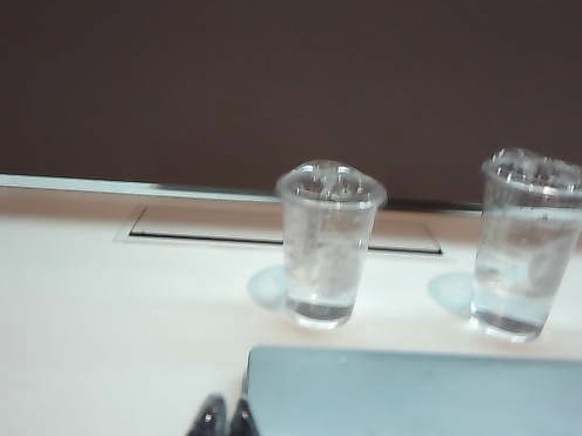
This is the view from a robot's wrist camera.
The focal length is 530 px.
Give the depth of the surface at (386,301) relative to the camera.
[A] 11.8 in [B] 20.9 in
[B]
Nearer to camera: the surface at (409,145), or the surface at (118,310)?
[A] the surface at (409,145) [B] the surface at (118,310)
[B]
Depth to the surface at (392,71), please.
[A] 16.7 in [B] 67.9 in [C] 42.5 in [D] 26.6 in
[D]
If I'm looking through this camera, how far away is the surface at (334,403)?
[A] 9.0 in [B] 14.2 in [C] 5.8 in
[B]
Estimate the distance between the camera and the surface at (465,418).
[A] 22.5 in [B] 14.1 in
[B]
